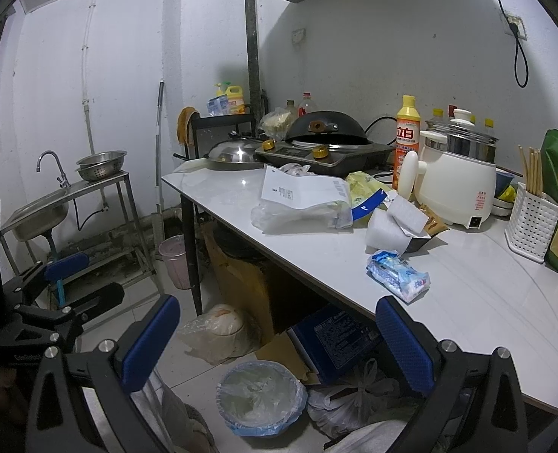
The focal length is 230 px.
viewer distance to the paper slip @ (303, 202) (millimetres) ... 353
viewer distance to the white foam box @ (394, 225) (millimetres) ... 290
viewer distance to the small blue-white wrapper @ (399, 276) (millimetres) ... 231
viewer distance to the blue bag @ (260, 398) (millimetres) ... 603
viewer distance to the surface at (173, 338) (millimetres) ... 938
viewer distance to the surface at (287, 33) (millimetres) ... 909
